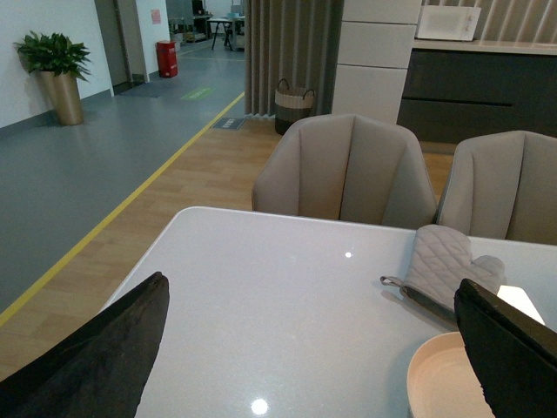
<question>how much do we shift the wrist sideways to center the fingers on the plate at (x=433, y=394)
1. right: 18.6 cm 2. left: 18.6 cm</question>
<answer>1.</answer>
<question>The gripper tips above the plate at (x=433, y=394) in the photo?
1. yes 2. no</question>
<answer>1.</answer>
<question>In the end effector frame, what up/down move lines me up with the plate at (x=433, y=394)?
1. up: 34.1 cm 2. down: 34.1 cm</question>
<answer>2.</answer>
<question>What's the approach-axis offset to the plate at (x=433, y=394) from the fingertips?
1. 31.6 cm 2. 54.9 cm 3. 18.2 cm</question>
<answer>3.</answer>
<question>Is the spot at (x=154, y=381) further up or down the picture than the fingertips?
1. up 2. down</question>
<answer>2.</answer>
